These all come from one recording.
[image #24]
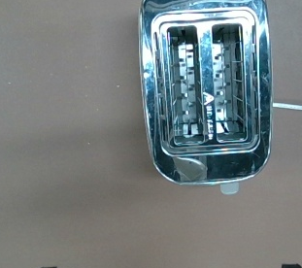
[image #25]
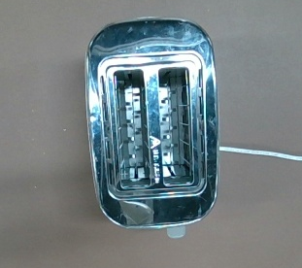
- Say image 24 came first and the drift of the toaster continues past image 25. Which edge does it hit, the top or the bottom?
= the bottom
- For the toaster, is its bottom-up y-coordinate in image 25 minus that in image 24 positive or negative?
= negative
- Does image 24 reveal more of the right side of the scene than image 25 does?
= no
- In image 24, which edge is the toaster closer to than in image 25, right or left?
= right
